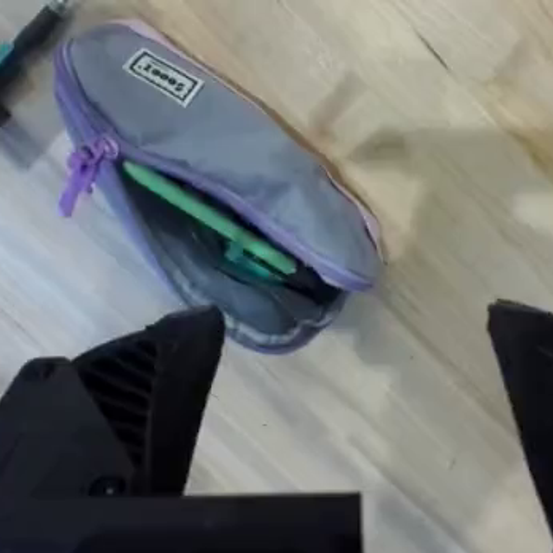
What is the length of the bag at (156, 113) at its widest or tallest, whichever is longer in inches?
7.9

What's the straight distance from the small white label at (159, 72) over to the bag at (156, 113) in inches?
1.1

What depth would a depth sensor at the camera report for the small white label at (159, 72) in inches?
12.6

